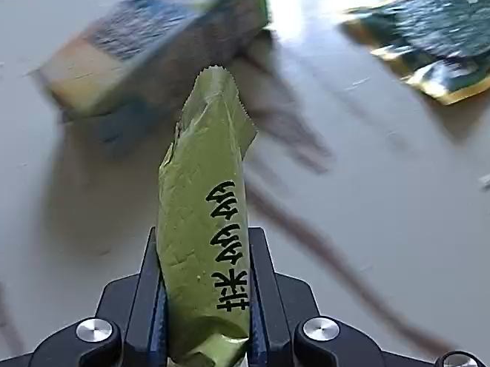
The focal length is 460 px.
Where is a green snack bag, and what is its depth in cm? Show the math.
Position in the image: (199, 181)
Endpoints: (157, 243), (248, 245)
Size in pixels = sqrt((248 - 157)^2 + (245 - 243)^2) = 91 px
Physical size: about 2.0 cm
Depth = focal length * physical size / size in pixels = 460 * 2.0 / 91 = 10.1 cm
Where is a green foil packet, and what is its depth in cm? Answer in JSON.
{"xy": [459, 27], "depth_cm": 19.4}
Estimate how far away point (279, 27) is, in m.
0.230
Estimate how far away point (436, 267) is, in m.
0.135
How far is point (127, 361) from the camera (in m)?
0.074
